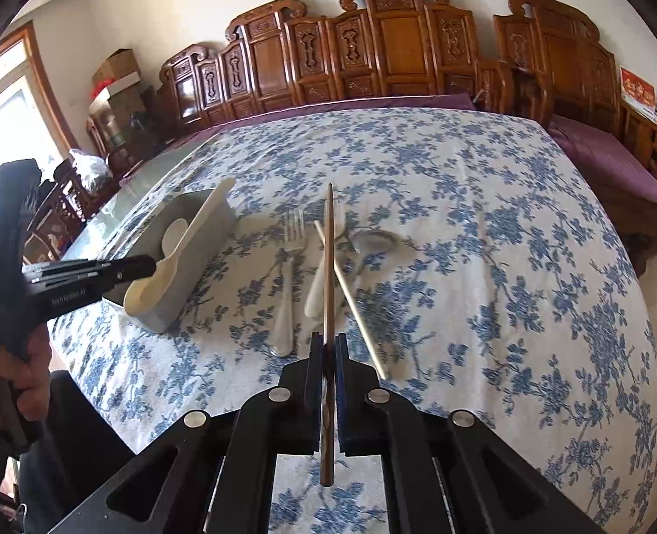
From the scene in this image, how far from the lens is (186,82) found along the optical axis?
136.0cm

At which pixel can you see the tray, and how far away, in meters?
(194,265), 0.300 meters

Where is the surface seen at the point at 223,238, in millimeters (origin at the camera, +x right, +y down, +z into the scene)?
(-144, -39, 349)

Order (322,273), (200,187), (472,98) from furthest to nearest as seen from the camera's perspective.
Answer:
(472,98) → (200,187) → (322,273)

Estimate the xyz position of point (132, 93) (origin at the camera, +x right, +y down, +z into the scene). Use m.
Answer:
(-1.500, -1.354, 1.340)

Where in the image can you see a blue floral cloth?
(506, 265)

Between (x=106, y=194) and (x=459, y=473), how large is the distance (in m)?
2.16

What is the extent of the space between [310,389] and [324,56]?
1.47 metres

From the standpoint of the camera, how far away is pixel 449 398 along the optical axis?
0.547 feet

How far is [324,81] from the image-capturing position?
114.2cm

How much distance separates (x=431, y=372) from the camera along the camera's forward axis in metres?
0.18

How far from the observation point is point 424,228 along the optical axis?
11.26 inches

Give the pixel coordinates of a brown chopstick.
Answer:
(328, 260)

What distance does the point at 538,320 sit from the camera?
0.18 meters

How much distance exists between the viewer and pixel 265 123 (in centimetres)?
72.7

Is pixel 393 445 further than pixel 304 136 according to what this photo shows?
No

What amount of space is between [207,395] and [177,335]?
9.0cm

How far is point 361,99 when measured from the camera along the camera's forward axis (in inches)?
42.24

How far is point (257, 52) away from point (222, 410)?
5.427 ft

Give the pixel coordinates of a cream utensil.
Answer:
(319, 287)

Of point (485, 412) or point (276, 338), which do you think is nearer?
point (485, 412)
